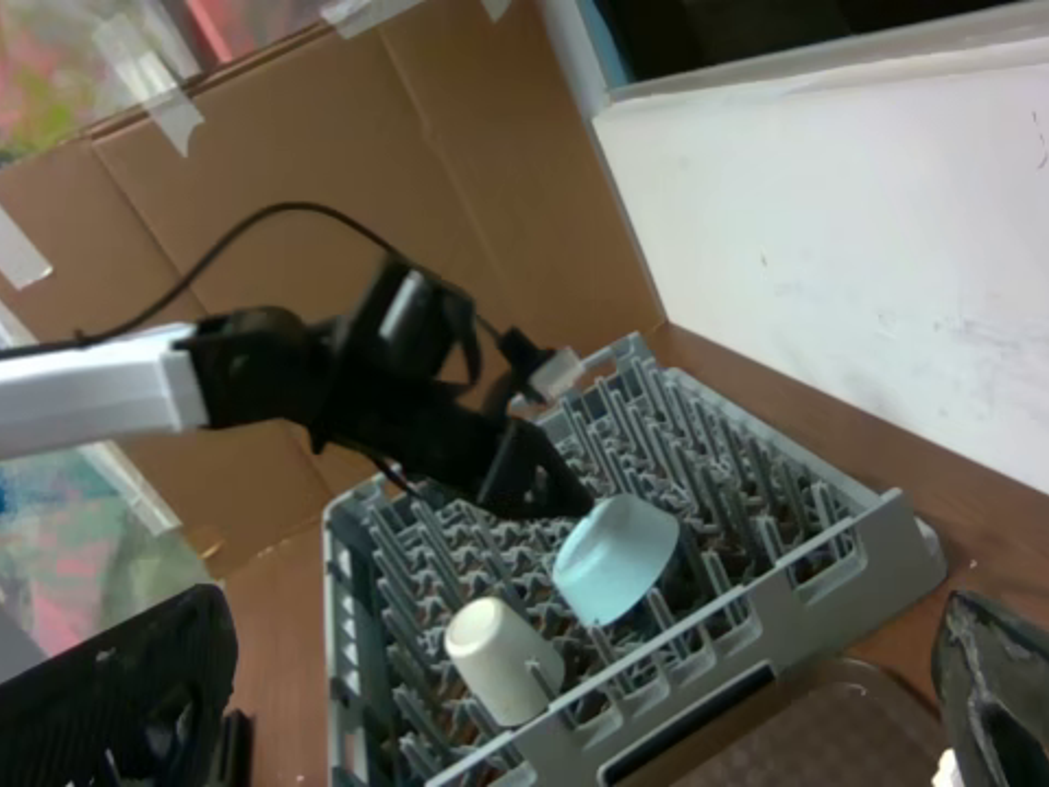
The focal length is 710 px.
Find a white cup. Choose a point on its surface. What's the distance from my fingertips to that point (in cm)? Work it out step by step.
Where the fingertips would meet: pixel (573, 651), depth ≈ 9.5 cm
White cup: pixel (497, 643), depth ≈ 54.6 cm
Forward = object depth - fingertip depth = 54.6 - 9.5 = 45.1 cm
Right of the fingertips ≈ -6.0 cm
Down from the fingertips ≈ 16.0 cm
Total distance = √(forward² + right² + down²) = √(45.1² + (-6.0)² + 16.0²) = 48.2 cm
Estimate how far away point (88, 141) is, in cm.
85.3
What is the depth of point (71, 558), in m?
0.983
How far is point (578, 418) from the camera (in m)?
0.914
